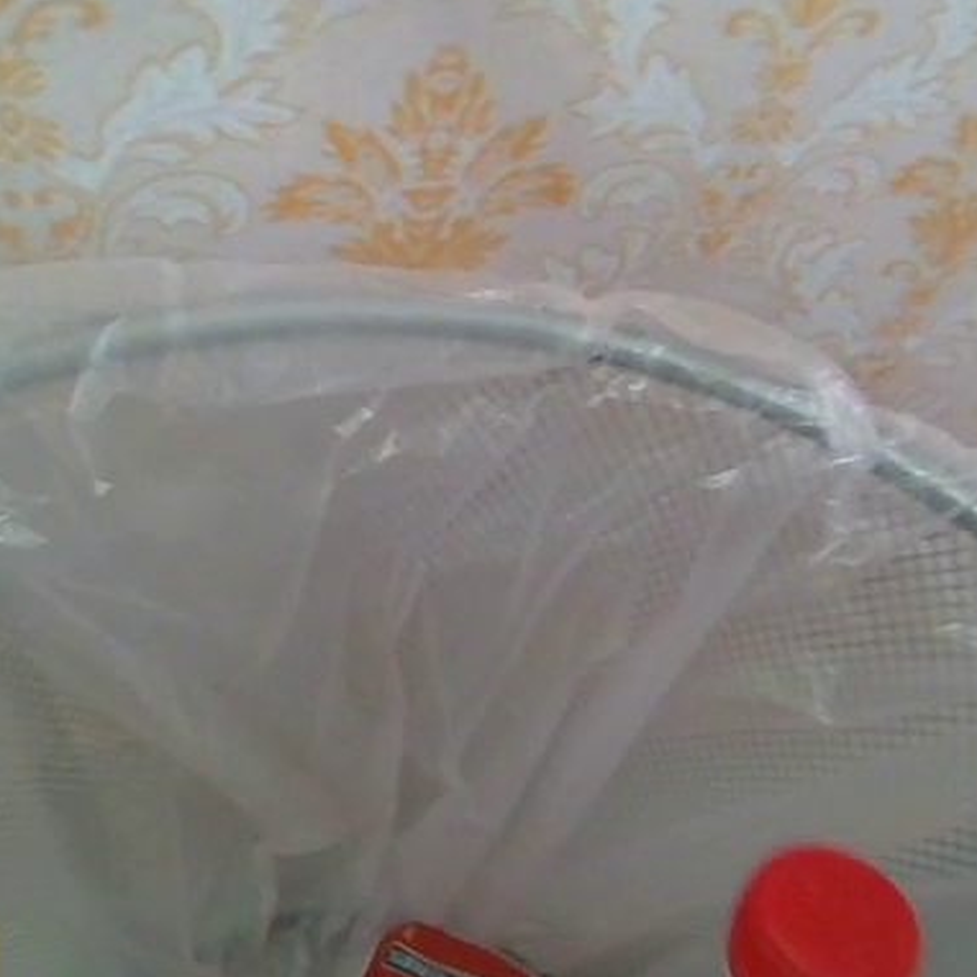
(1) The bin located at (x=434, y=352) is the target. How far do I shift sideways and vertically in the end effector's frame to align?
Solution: 0.9cm to the left, 2.5cm up
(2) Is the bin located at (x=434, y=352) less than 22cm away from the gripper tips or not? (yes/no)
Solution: yes
